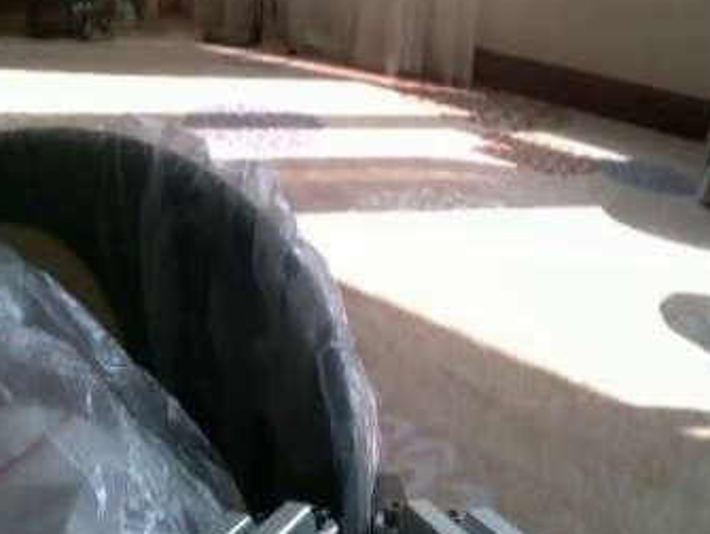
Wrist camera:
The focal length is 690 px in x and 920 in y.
[request] The surface at (x=299, y=100) — depth? Answer in meters.
[reply] 2.05m
[request] The surface at (x=554, y=7) — depth? Answer in meters.
[reply] 2.37m
[request] The surface at (x=522, y=136) — depth? Answer in meters.
[reply] 2.00m
[request] The surface at (x=282, y=132) — depth? Answer in meters.
[reply] 1.77m
[request] The surface at (x=45, y=5) — depth? Answer in meters.
[reply] 2.34m
[request] The surface at (x=492, y=371) — depth? Answer in meters.
[reply] 0.99m
